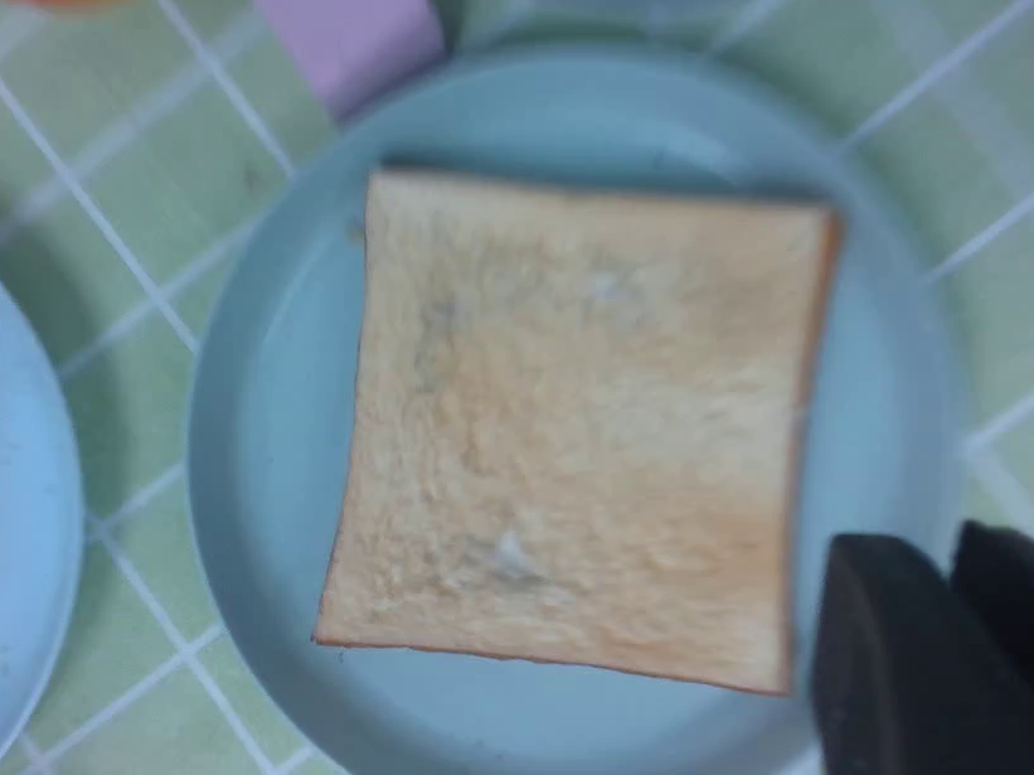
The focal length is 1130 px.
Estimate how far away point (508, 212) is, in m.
0.268
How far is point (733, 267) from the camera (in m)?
0.263
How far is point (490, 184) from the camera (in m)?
0.277
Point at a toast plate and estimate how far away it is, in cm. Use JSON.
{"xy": [595, 117], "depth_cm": 29.2}
